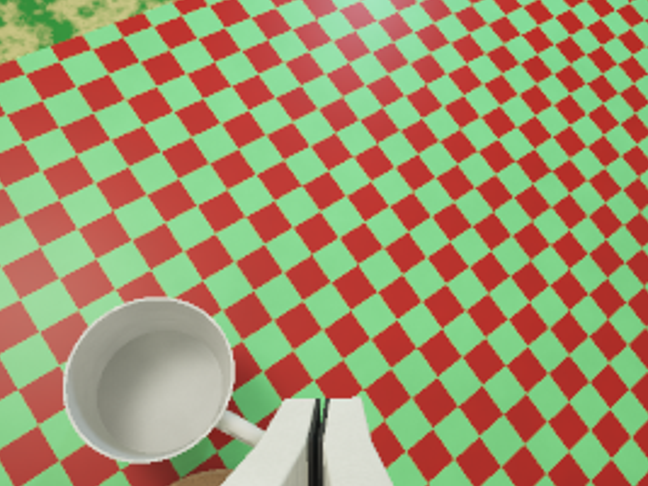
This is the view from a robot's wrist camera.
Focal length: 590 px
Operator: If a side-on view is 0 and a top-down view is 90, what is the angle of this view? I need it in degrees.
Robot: 69 degrees
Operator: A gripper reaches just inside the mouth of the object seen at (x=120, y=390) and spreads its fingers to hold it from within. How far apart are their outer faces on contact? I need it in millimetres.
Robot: 92mm
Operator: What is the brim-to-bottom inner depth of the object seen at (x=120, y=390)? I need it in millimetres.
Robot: 81mm
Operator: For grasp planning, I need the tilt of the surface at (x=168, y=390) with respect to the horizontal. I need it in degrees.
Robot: 0 degrees
